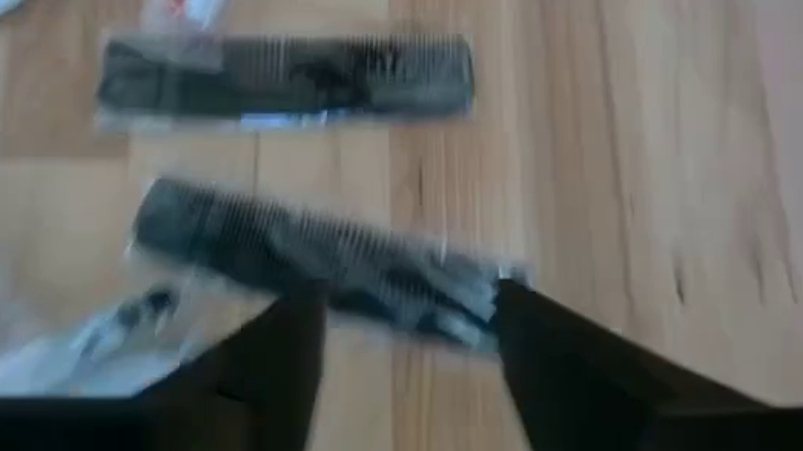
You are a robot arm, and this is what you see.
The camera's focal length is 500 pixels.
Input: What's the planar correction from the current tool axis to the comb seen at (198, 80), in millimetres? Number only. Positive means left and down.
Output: (+66, -39)
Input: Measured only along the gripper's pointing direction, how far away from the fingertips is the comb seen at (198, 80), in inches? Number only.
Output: 3.0
